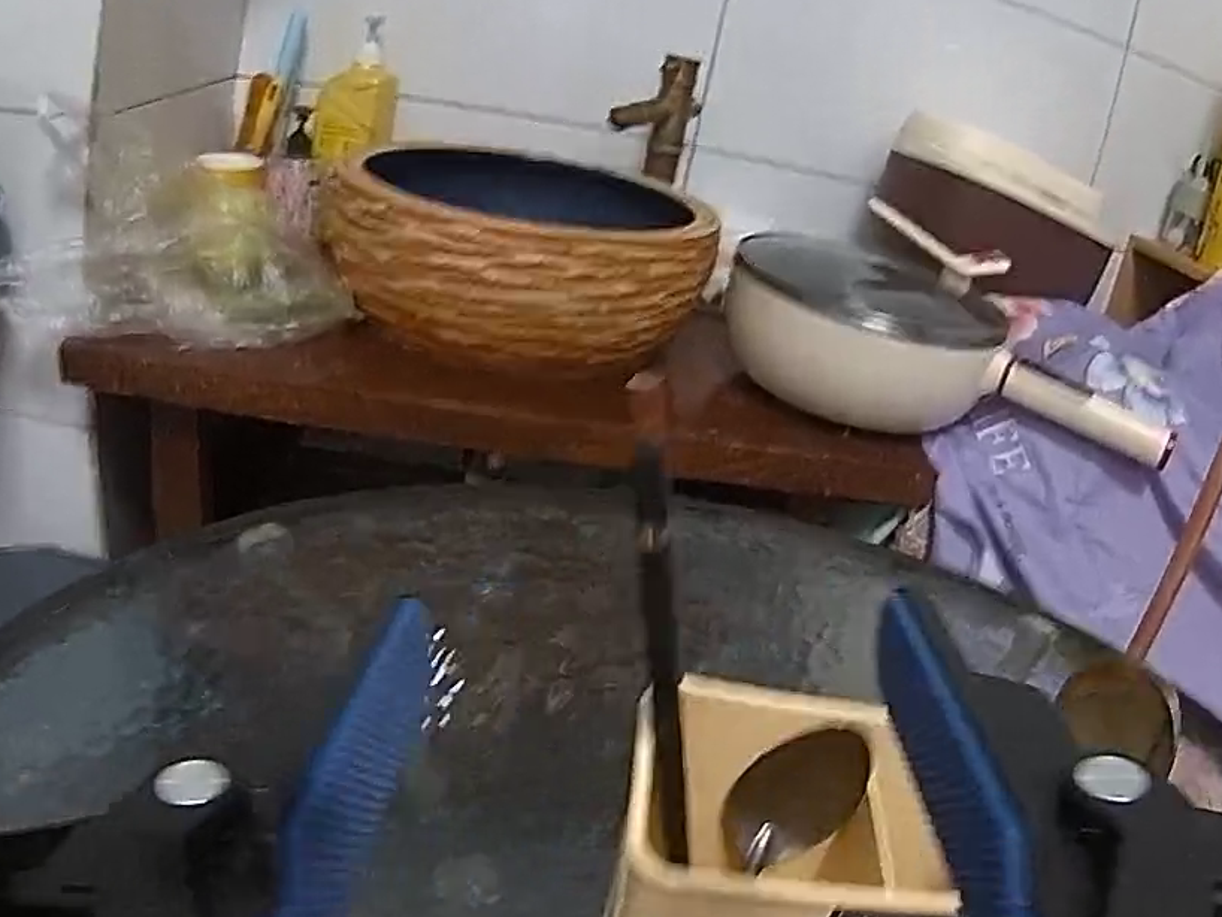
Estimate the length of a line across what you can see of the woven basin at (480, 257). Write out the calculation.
Physical span ≈ 34.3 cm
Edges: (326, 236), (702, 286)
Apparent span = sqrt((702 - 326)^2 + (286 - 236)^2) = 379 px
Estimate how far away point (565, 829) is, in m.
0.361
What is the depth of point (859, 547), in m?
0.653
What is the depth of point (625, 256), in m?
0.748
